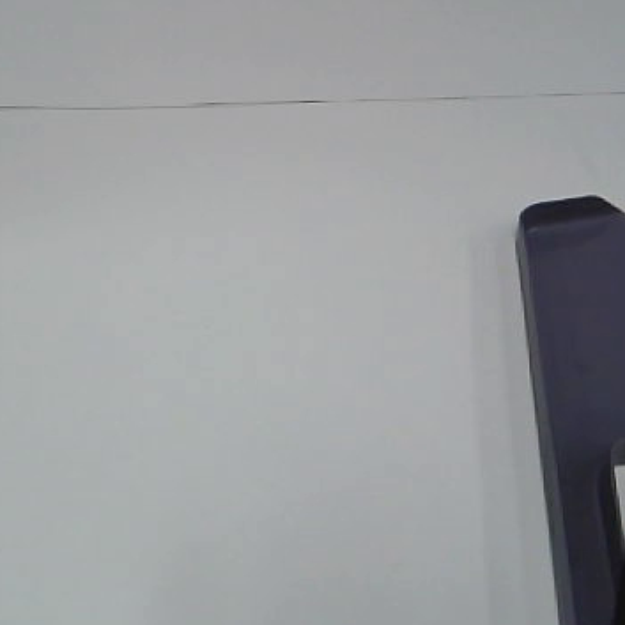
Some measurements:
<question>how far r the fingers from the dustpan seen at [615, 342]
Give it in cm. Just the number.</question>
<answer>42.1</answer>
